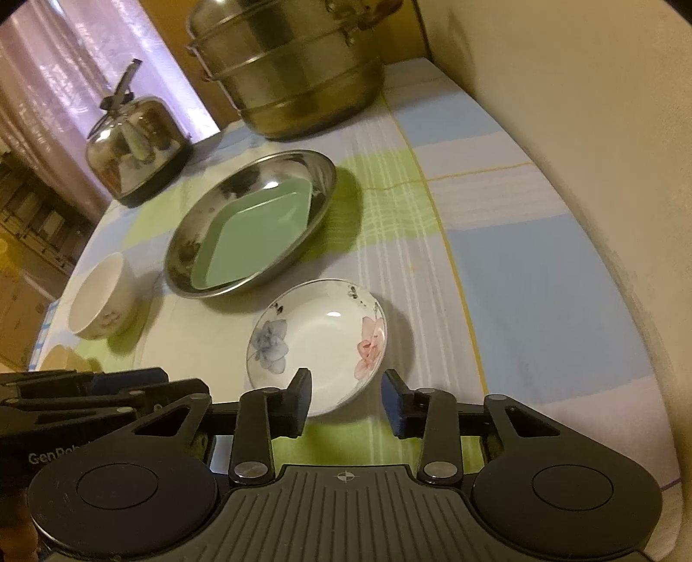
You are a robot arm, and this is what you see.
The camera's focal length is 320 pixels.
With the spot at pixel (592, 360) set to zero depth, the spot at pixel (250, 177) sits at 21.8cm.
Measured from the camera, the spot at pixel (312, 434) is 19.7cm away.
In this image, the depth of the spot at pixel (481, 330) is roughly 19.7cm.
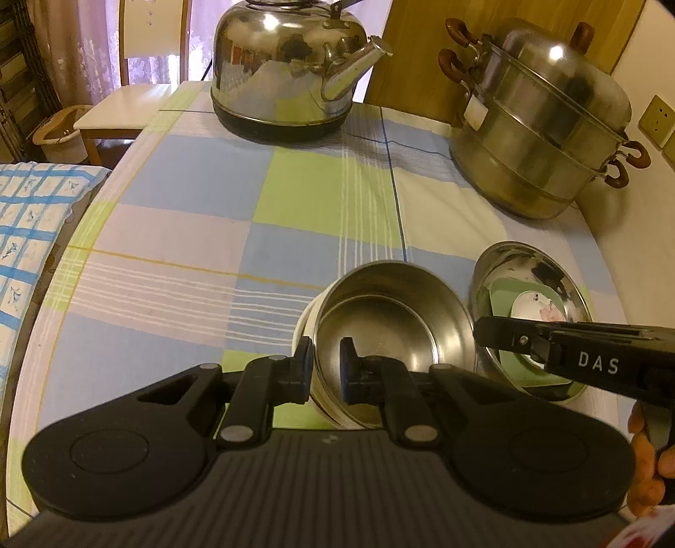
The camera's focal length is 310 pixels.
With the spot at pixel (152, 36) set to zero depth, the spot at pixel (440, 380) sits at -84.3cm.
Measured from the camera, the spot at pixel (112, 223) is 29.8cm away.
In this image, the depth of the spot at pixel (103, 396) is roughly 20.3cm.
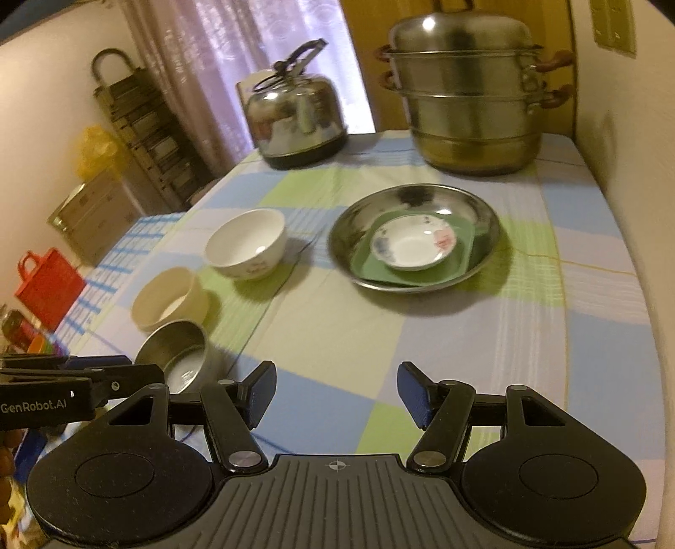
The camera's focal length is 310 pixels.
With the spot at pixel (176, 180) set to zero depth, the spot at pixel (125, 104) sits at -50.5cm.
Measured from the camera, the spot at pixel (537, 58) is 29.7cm away.
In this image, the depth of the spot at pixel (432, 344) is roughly 28.2cm.
